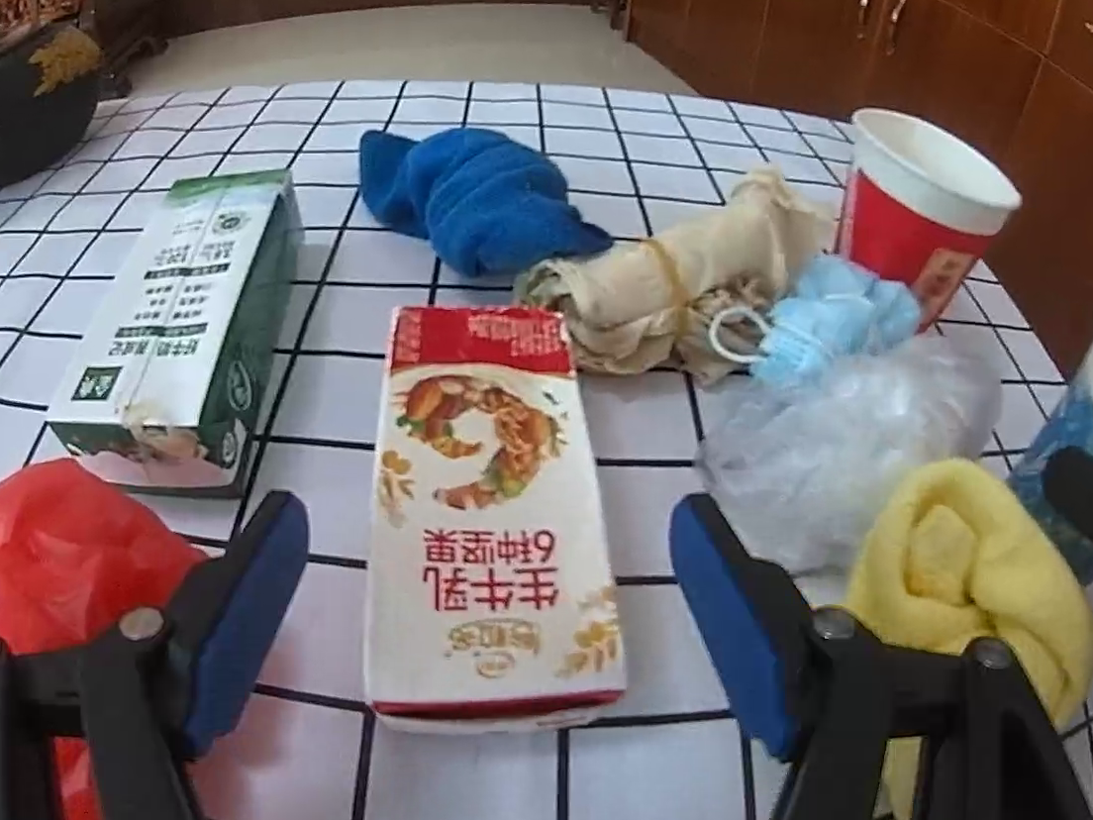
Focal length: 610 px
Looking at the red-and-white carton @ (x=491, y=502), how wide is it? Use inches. 2.0 in.
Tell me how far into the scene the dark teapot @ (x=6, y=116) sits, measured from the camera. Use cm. 26.8 cm.
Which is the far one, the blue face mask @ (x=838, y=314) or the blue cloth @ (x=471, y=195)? The blue cloth.
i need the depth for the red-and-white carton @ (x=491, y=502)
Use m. 0.129 m.
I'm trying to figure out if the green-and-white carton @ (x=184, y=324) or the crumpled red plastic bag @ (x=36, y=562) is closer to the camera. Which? The crumpled red plastic bag.
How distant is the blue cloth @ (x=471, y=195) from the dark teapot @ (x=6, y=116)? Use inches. 12.1 in.
